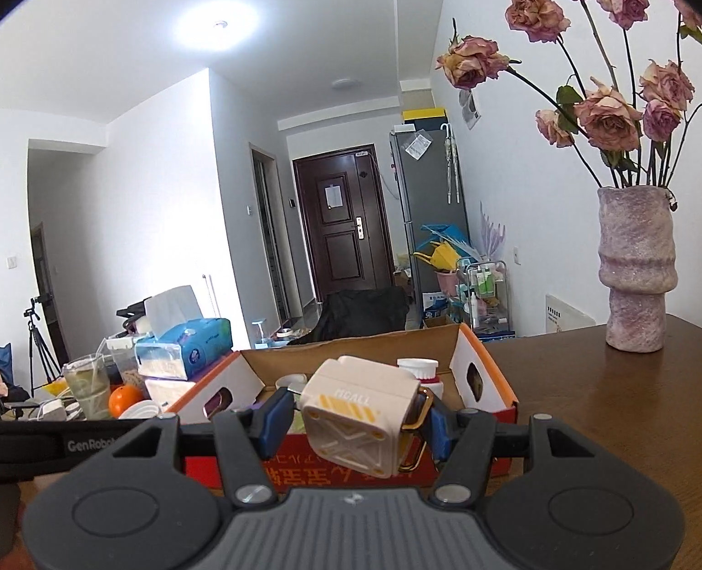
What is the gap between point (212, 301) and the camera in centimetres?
274.5

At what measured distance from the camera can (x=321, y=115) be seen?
4.22 meters

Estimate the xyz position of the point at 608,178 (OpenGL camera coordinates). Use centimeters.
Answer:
(72.4, 32.3, -72.1)

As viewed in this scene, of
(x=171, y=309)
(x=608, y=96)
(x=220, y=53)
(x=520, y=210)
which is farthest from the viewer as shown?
(x=220, y=53)

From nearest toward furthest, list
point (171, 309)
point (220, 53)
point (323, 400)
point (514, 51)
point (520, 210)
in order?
point (323, 400), point (171, 309), point (514, 51), point (520, 210), point (220, 53)

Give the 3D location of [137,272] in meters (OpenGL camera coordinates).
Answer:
(-2.060, 0.163, -2.820)

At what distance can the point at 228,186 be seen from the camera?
9.147 ft

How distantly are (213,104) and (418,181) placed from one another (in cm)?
196.6

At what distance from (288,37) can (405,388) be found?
3.15m

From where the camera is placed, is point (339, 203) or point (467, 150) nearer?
point (467, 150)

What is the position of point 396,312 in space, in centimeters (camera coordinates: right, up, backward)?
(22.1, -13.1, -163.9)

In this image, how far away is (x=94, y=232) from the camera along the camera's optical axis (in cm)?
282.8

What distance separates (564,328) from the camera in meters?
1.14

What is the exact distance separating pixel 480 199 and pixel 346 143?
2.77 meters

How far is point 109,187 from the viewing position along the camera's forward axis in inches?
107.11

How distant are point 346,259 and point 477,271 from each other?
312.8 centimetres

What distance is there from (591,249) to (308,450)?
1.09 metres

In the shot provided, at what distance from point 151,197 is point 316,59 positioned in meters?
2.05

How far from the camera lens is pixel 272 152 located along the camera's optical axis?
13.293 feet

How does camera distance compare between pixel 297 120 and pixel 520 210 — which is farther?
pixel 297 120

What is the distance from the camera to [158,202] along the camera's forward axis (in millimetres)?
2670

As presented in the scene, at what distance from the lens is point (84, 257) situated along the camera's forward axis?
9.514 feet
